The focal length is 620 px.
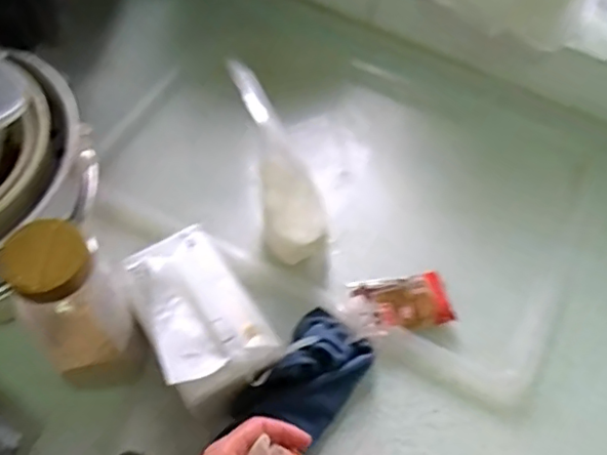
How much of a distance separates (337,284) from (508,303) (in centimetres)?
18.5

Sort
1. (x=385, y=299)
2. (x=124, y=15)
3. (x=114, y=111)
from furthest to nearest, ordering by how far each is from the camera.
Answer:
1. (x=124, y=15)
2. (x=114, y=111)
3. (x=385, y=299)

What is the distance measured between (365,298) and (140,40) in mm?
492

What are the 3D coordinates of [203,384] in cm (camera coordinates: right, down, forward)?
(-8.4, 13.2, 51.6)

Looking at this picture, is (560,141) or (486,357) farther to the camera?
(560,141)

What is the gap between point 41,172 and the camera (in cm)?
51.8

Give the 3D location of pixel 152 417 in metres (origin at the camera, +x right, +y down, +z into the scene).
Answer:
(-0.144, 0.180, 0.585)

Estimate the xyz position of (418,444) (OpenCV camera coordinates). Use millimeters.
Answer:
(106, 200, 571)

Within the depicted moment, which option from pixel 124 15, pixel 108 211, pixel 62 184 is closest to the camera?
pixel 62 184

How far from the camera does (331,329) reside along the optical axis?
60.8 cm

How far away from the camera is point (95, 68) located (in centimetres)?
83.0

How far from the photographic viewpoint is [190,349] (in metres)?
0.526

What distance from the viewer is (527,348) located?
0.616m

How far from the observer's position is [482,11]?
2.170 feet

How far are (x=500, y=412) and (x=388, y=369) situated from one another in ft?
0.367

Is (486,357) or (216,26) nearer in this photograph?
(486,357)

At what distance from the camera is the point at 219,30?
33.32 inches

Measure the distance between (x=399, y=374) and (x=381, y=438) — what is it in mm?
66

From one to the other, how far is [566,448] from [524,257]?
0.701ft

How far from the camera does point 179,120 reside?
0.829 m

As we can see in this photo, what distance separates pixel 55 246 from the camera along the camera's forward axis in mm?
453

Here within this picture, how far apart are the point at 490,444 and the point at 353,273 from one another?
0.212 meters

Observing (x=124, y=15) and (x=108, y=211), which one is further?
(x=124, y=15)
